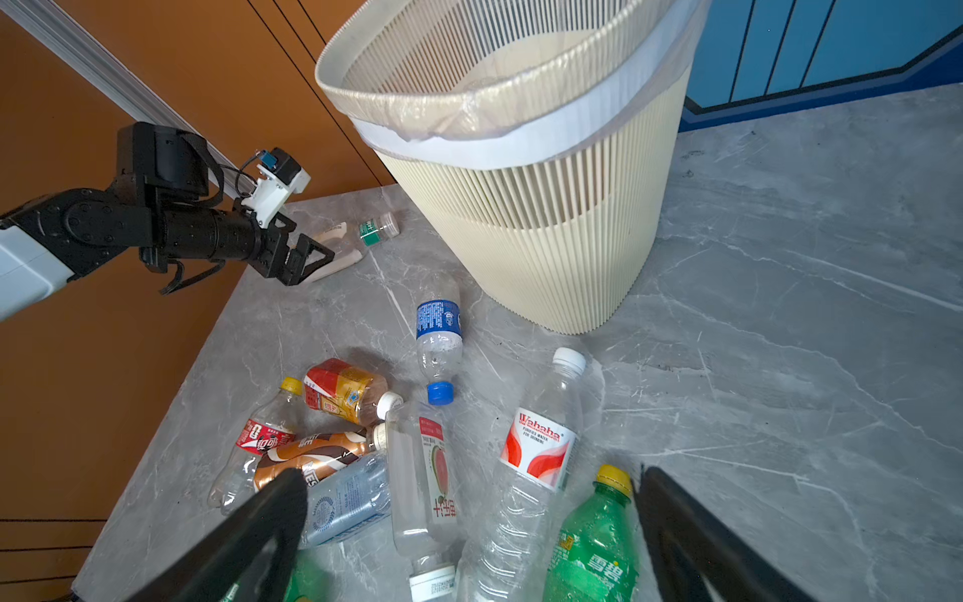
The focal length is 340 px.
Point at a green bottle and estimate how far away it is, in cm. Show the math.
Pixel: (593, 542)
Edges: (560, 530), (634, 544)
Size in pixels = sqrt((634 - 560)^2 + (544 - 530)^2) = 75 px
True size ≈ 5.6 cm
Depth = focal length * true size / size in pixels = 340 * 5.6 / 75 = 25.4 cm
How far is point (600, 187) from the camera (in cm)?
21.2
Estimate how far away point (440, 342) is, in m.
0.402
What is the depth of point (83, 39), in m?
0.547
